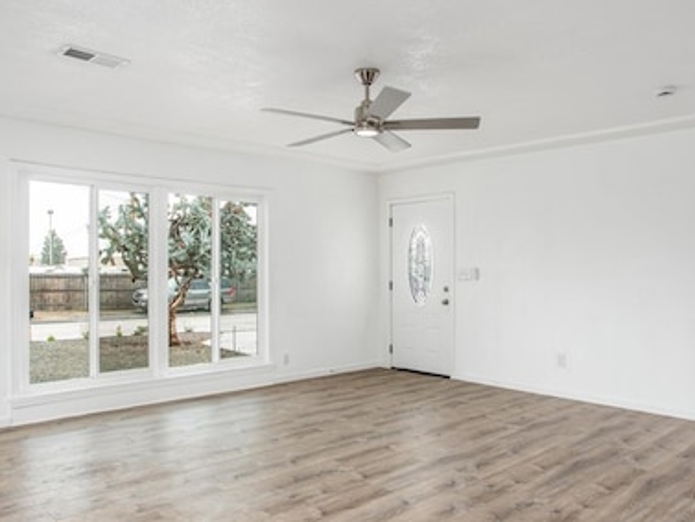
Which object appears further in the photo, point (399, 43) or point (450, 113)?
point (450, 113)

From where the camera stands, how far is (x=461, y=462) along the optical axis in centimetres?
397

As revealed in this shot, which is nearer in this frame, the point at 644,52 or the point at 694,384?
the point at 644,52

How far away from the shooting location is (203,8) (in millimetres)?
2907

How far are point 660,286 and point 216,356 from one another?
454 cm

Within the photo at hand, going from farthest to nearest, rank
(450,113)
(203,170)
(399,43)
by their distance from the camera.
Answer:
(203,170), (450,113), (399,43)

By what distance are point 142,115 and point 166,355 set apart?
7.83 ft

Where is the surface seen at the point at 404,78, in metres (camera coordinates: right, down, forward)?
(0.39, -1.22, 3.91)

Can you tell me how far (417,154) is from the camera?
652cm

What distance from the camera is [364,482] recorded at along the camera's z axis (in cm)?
360

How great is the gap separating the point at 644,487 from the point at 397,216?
15.7ft

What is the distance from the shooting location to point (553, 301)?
6.08m

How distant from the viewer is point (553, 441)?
14.5ft

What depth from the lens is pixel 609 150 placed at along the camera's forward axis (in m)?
5.67

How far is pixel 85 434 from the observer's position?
4.65 meters

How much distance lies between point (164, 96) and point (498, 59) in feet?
8.02

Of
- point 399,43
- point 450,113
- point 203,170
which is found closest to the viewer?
point 399,43

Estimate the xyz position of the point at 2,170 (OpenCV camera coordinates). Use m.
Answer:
(-2.91, -0.76, 4.91)

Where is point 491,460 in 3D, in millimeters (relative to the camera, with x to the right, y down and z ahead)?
(1017, 1410, 4001)

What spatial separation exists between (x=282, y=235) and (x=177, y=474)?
3520mm

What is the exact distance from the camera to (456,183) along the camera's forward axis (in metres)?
6.98

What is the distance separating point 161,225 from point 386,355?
3486 mm

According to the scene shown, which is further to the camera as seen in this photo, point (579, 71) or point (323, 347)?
point (323, 347)
